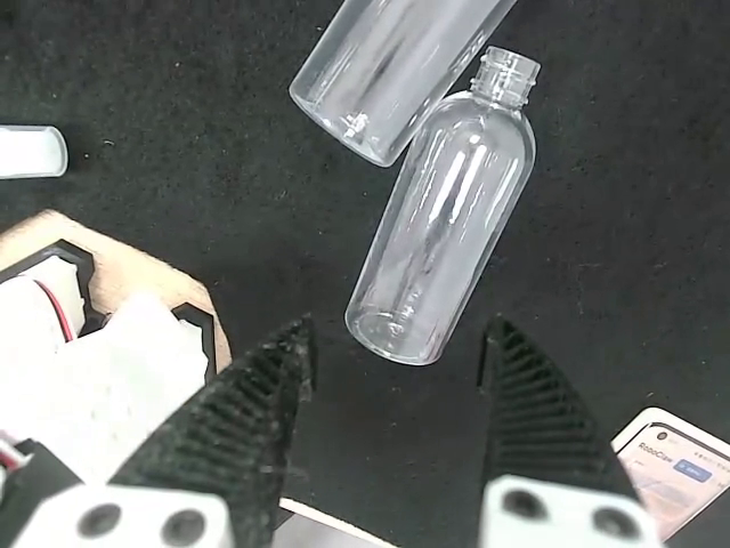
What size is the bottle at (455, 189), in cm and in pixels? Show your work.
Real span ≈ 11.2 cm
Opposite edges: (377, 353), (520, 56)
Span in the image = √((520 − 377)² + (353 − 56)²) = 330 px
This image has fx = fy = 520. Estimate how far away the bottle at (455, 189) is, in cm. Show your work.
Distance from the camera = focal length × real span / span in the image = 520 × 11.2 / 330 = 17.6 cm
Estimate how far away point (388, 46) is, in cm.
15.7
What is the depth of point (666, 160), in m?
0.204
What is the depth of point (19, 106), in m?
0.181
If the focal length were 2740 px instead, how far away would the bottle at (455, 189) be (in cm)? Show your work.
Distance from the camera = focal length × real span / span in the image = 2740 × 11.2 / 330 = 93.0 cm
